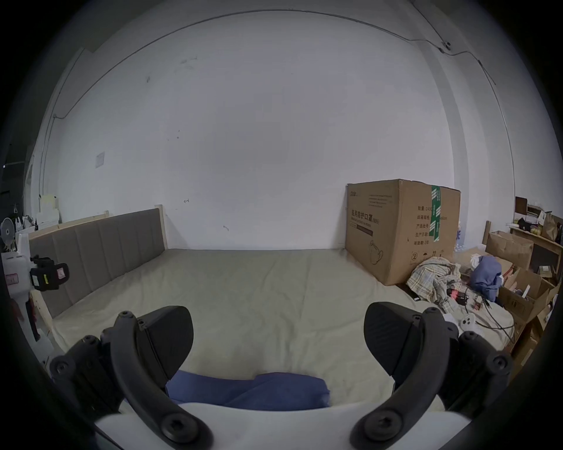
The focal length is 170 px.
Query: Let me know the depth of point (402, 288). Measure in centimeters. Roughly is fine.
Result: approx. 62 cm
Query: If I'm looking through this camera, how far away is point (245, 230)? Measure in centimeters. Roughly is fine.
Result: approx. 124 cm
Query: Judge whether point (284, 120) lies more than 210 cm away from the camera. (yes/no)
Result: no
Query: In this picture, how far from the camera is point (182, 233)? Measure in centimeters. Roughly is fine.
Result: approx. 125 cm
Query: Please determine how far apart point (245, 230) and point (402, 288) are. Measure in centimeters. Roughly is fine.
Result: approx. 108 cm
